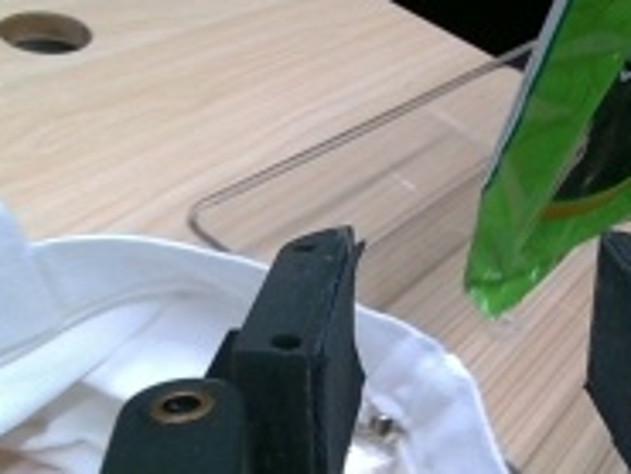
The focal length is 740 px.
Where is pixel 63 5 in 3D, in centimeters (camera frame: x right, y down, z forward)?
(-15.0, -14.0, 48.5)

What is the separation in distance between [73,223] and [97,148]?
0.187 ft

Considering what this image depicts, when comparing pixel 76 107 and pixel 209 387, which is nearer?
pixel 209 387

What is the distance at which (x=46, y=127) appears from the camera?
1.278 ft

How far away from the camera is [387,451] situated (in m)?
0.19

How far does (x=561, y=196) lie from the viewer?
0.17 metres

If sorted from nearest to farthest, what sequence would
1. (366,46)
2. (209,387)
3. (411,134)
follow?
(209,387)
(411,134)
(366,46)

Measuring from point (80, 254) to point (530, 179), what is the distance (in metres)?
0.11

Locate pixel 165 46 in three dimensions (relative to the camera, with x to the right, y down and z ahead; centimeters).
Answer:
(-8.8, -11.4, 47.2)

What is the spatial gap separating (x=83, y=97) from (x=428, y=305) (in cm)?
21.5

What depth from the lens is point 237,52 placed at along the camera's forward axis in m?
0.48

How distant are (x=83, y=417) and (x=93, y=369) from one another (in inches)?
0.80

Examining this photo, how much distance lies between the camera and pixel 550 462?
28.3cm

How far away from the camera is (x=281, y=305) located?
0.295ft

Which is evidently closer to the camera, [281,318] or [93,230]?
[281,318]

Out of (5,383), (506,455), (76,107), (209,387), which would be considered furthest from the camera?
(76,107)

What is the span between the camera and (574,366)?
12.81 inches

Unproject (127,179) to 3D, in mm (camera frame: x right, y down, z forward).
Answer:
(-87, -27, 371)

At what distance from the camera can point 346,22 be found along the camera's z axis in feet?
1.80

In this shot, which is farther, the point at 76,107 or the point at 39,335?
the point at 76,107

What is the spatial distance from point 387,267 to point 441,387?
0.18 metres

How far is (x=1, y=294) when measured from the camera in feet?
0.60

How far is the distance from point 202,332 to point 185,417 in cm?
13.4
